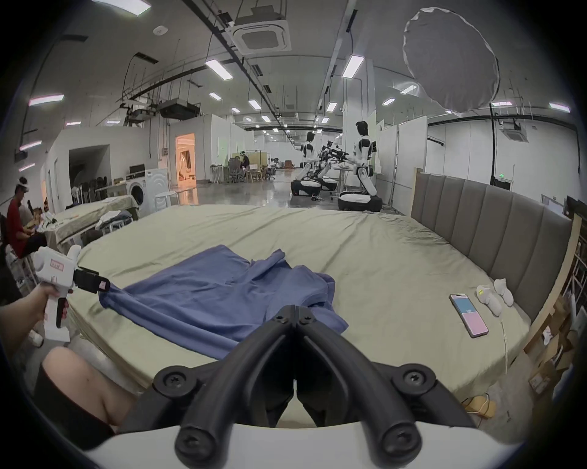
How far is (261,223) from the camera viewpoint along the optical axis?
2.816ft

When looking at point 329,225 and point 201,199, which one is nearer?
point 329,225

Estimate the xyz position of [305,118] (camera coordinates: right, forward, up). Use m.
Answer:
(0.637, 7.534, 5.859)

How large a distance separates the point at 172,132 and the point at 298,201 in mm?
7284

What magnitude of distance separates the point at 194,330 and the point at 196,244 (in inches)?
16.96

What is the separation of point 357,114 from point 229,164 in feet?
17.75

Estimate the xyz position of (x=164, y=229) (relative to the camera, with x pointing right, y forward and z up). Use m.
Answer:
(-0.671, 0.744, 0.025)

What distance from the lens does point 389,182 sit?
10.682 ft

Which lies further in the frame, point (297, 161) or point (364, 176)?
point (297, 161)

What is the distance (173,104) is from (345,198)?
6.83 metres

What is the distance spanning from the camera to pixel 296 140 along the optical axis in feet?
25.34

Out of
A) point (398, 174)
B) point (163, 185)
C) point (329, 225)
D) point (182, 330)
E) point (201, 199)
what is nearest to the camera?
point (182, 330)

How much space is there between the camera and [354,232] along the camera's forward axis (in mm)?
787

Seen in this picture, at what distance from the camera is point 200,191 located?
16.909 ft

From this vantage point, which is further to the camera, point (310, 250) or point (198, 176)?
point (198, 176)

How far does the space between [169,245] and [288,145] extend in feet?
27.02

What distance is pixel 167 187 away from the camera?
98.64 inches

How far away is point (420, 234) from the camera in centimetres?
78.4

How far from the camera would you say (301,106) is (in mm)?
7235

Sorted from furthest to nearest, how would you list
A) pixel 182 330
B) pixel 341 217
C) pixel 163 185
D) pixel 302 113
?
pixel 302 113
pixel 163 185
pixel 341 217
pixel 182 330

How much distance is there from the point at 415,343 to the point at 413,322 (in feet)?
0.20

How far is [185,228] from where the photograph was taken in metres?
0.77

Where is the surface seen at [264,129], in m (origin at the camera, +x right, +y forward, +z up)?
(-1.389, 7.390, 5.108)
